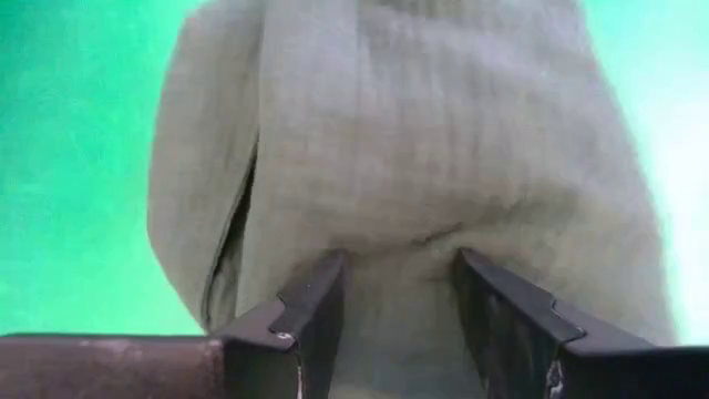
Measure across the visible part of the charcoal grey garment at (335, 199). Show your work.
Actual span ~ 18.3 cm
Edges: (150, 199), (648, 199)
Span in the image = 648 - 150 = 498 px
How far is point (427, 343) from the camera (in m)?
0.110
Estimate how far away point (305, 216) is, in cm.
11.4
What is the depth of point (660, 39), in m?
0.207
